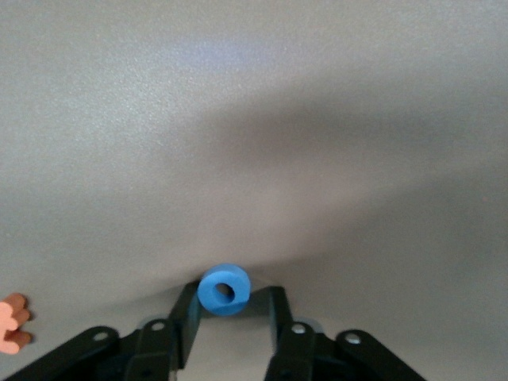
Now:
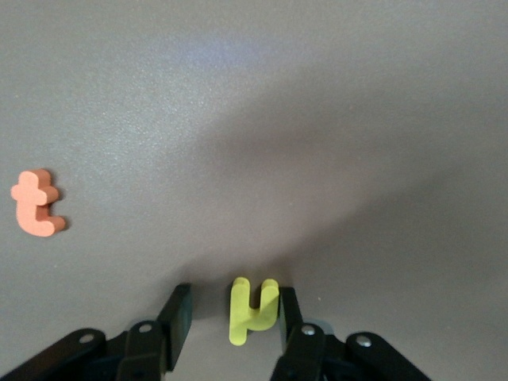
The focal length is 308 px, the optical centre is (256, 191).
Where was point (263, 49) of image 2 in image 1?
[235, 250]
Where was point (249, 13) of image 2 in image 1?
[229, 220]
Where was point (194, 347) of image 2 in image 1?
out of view
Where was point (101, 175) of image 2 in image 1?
[72, 309]
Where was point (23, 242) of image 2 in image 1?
out of view
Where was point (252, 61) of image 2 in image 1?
[223, 256]
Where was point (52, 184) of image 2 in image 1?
[26, 307]
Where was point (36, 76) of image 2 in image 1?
[29, 220]
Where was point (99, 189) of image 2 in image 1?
[68, 319]
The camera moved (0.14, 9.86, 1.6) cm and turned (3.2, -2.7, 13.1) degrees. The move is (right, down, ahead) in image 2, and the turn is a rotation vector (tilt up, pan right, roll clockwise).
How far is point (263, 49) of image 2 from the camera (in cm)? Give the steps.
In image 1: (235, 250)
Lens distortion: small
Corrected for the turn = (235, 250) rotated by (-3.2, 2.7, -13.1) degrees = (265, 269)
Disparity in y = 269 - 49 = 220 px
Pixels from centre = 269 - 191 = 78 px
Depth = (focal length · move down - pixels from centre · move ahead) / disparity = (308 · 9.86 - 78 · 1.6) / 220 = (3036.88 - 124.8) / 220 = 2912.08 / 220 = 13.2 cm
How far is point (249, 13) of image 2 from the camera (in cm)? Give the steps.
In image 1: (229, 220)
Lens distortion: small
Corrected for the turn = (229, 220) rotated by (-3.2, 2.7, -13.1) degrees = (253, 241)
Disparity in y = 241 - 13 = 228 px
Pixels from centre = 241 - 191 = 50 px
Depth = (focal length · move down - pixels from centre · move ahead) / disparity = (308 · 9.86 - 50 · 1.6) / 228 = (3036.88 - 80) / 228 = 2956.88 / 228 = 13.0 cm
